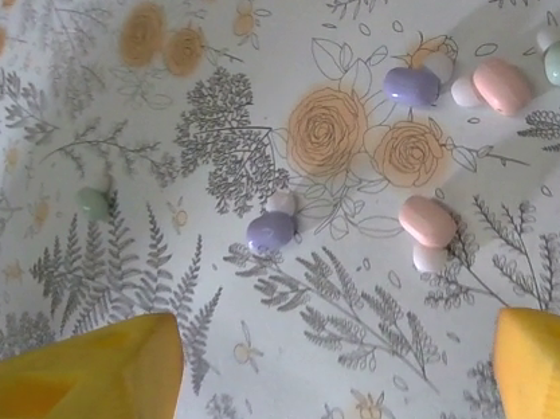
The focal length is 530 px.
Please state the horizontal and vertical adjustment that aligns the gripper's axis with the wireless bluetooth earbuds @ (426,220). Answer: right 1.3 inches, down 1.3 inches
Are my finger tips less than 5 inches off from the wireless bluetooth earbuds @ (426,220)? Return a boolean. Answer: true
